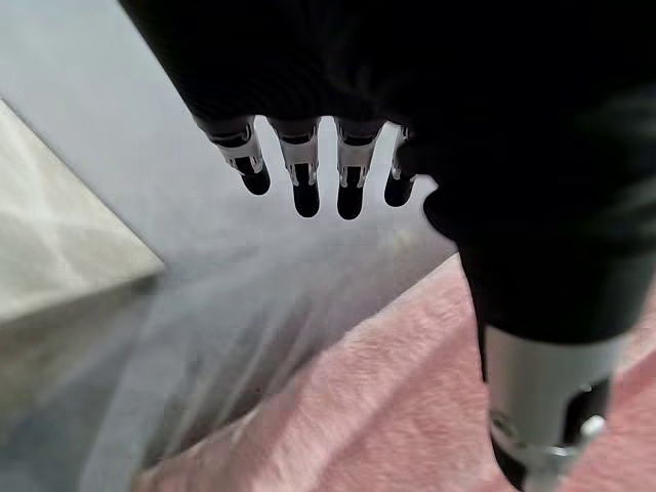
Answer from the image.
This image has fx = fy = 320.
**Is the point at (353, 155) out past 7 centimeters from the camera? (Y/N)**
Y

**What is the depth value of the point at (450, 313)?**
21.9 centimeters

**Find which of the point at (298, 404) and the point at (327, 94) lies farther from the camera.**
the point at (298, 404)

**How far does the camera sit from the point at (537, 465)?**
8.4 centimeters

**Give me the range from the camera to the point at (405, 150).**
7.2 centimeters

**I'd like to know the distance between the point at (450, 313) and the point at (327, 94).**
17.7 centimeters

